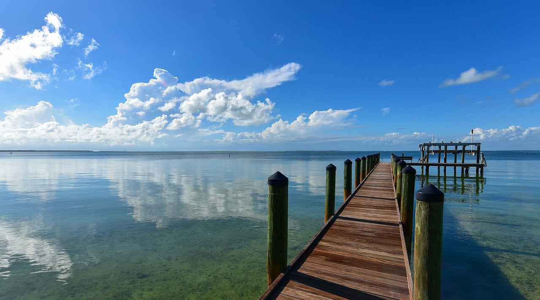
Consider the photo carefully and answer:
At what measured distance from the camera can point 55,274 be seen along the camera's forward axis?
676 cm

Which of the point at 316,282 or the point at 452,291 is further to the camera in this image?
the point at 452,291

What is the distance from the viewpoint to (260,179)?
25.9 meters

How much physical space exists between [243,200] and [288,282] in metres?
11.6

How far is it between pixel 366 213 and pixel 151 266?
21.5ft

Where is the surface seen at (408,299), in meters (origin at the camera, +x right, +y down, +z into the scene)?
(1.92, 2.07, 3.56)

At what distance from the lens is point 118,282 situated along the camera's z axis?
21.1ft

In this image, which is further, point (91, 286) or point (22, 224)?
point (22, 224)

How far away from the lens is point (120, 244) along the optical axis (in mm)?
8773

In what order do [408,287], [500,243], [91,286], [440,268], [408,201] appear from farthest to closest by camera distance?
[500,243] > [408,201] > [91,286] > [408,287] > [440,268]

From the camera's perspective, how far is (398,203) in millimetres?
9773

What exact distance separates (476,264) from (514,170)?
41.9 m

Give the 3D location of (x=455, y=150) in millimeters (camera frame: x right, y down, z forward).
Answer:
(24733, 112, 34156)

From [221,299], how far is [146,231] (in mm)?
5666

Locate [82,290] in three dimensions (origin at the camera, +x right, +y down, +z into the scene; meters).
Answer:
(-4.44, 3.34, 6.09)

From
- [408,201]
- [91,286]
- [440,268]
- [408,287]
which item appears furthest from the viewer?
[408,201]

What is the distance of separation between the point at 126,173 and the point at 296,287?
1377 inches

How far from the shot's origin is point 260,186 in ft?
69.9

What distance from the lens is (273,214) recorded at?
14.8 feet

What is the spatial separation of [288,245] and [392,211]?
3.61 metres

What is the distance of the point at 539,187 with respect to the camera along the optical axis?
67.9ft

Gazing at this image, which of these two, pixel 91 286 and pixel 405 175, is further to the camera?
pixel 405 175

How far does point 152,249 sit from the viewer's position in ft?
27.5
